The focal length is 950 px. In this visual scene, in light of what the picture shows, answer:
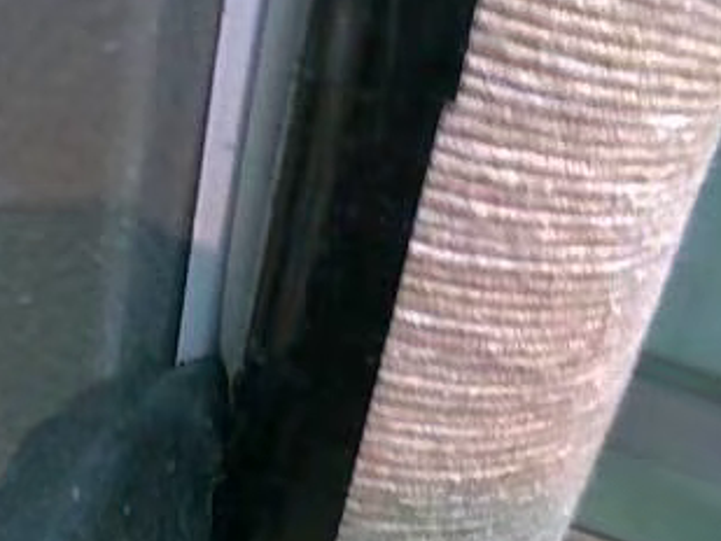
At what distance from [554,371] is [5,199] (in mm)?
53

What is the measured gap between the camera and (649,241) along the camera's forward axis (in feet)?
0.28

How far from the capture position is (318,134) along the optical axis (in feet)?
0.26

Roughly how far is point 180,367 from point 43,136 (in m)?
0.02

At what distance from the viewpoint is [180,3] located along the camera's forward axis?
0.08 meters

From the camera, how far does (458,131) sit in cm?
7.5

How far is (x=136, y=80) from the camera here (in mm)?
85

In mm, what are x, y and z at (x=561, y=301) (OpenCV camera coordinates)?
(18, 3, 85)

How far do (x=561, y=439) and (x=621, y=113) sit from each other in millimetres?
35

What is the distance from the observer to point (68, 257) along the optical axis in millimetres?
93

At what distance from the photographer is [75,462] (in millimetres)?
72

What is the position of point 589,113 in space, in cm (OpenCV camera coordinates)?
(1.8, -1.3, 7.6)

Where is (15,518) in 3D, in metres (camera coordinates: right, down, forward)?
(-0.023, 0.017, 0.067)

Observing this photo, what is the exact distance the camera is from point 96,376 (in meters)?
0.10

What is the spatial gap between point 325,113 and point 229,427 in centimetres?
3.3

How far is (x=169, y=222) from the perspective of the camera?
0.09m
